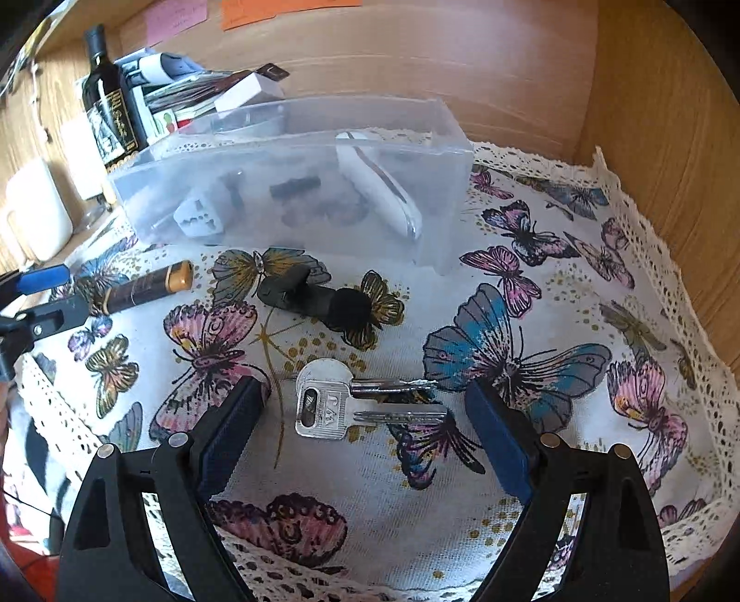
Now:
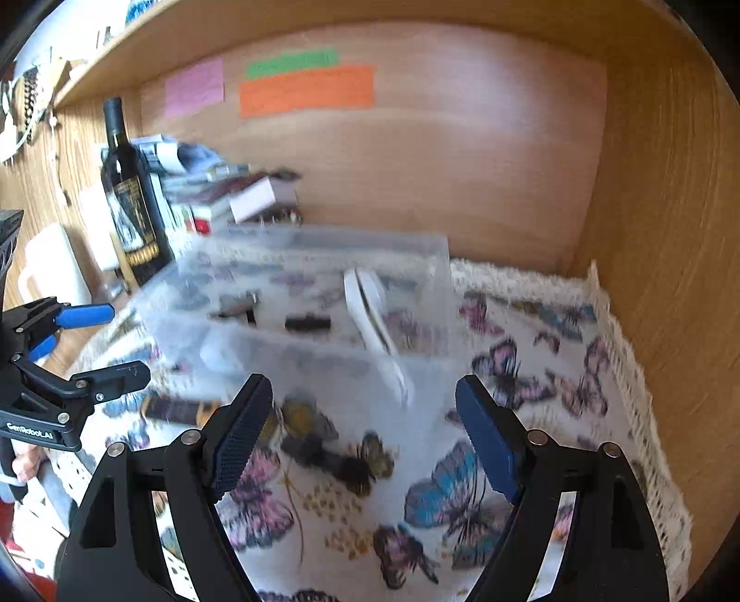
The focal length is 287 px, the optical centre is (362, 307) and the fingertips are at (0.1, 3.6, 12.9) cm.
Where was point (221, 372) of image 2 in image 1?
[198, 237]
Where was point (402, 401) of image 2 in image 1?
[408, 234]
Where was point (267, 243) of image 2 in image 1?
[252, 131]
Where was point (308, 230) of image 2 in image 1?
[295, 111]
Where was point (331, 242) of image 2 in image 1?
[321, 118]
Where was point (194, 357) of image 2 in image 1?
[171, 233]
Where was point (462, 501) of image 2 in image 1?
[498, 355]
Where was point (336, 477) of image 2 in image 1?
[330, 327]
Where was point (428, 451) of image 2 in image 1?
[446, 293]
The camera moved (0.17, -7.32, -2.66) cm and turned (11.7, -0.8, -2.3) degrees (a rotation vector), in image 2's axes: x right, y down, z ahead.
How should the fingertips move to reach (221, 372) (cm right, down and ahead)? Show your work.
Match in image 1: (198, 237)
Lens distortion: too large to triangulate
Depth ≈ 21.5 cm
Right of the camera ≈ -11.9 cm
Down from the camera ≈ 5.5 cm
Offset = (right, down, depth) - fingertips = (-11.9, 5.5, 21.5) - (0.1, 3.6, 12.9) = (-12.0, 1.9, 8.6) cm
Would the fingertips close on that exact spot? no
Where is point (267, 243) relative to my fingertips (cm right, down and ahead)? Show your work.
Match in image 1: (252, 131)
Lens distortion: too large to triangulate
Depth ≈ 33.9 cm
Right of the camera ≈ -12.0 cm
Down from the camera ≈ -8.0 cm
Offset = (right, down, depth) - fingertips = (-12.0, -8.0, 33.9) - (0.1, 3.6, 12.9) = (-12.1, -11.6, 21.0) cm
Would the fingertips close on that exact spot? no
